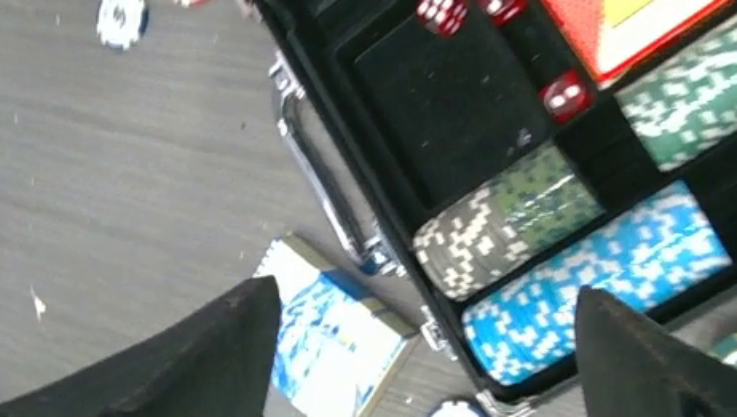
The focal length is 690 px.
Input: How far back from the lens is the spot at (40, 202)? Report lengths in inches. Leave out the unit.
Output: 18.9
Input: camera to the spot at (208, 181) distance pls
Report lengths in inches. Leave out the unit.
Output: 16.5
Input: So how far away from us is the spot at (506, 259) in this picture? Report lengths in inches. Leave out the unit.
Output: 11.6
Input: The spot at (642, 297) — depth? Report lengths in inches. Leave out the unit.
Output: 10.5
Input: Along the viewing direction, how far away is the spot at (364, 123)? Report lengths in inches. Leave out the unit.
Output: 13.6
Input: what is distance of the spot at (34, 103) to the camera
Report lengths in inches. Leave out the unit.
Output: 19.0
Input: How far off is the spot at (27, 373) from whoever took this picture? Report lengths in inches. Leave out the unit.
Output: 19.1
